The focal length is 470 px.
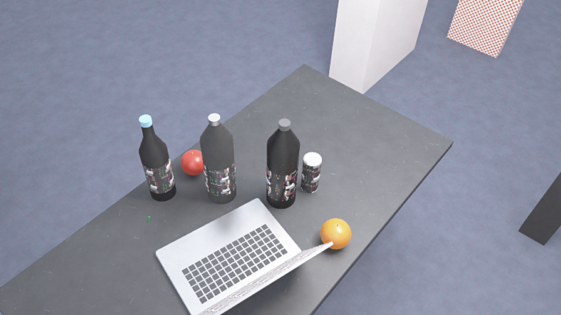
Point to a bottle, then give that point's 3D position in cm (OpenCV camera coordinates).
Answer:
(218, 161), at (-16.3, 1.1, 124.5)

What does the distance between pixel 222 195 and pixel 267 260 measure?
0.777ft

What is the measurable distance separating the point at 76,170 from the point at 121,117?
0.409 m

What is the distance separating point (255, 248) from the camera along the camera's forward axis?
1.276 metres

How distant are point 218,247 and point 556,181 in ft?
4.663

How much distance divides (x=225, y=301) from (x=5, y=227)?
1502 millimetres

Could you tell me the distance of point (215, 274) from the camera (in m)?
1.220

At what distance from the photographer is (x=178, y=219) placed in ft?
4.417

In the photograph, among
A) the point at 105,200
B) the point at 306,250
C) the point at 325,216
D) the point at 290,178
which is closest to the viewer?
the point at 306,250

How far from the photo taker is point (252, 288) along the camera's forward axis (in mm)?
1043

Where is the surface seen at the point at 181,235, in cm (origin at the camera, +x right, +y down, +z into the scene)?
(-27.6, 21.8, 131.2)

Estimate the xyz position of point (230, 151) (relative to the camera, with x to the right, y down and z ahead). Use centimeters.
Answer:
(-13.2, -1.6, 124.7)

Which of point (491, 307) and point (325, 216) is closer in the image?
point (325, 216)

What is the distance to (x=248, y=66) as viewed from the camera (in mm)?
2929

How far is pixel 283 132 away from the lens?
1184 mm

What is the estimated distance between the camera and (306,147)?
155.1 centimetres

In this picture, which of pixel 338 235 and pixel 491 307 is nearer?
pixel 338 235

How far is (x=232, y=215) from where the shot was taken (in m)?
1.346

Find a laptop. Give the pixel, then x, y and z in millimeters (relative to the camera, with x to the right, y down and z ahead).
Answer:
(231, 259), at (-129, 271, 1252)
